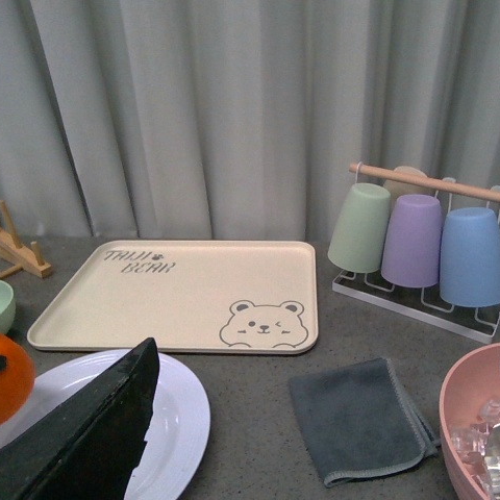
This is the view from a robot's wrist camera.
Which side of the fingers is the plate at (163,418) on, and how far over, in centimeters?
13.5 cm to the left

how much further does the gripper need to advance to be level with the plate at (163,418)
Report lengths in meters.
about 0.206 m

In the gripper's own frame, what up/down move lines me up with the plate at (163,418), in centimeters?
28.6 cm down

